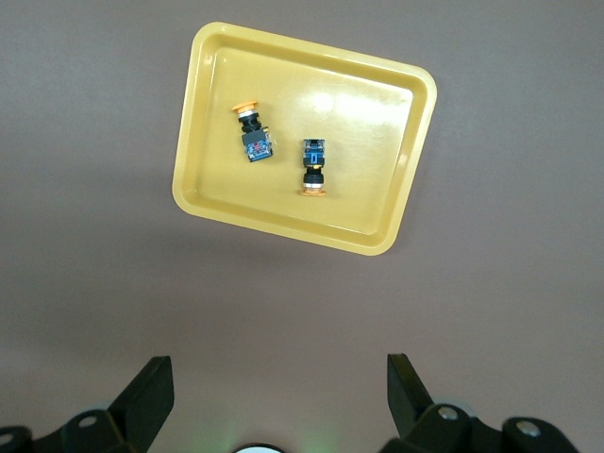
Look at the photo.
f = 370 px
**For a 44 cm opening, is the yellow tray narrow enough?**
yep

**Estimate how far from the lens the yellow tray is. (Unit: cm)**
It's 51.0 cm away.

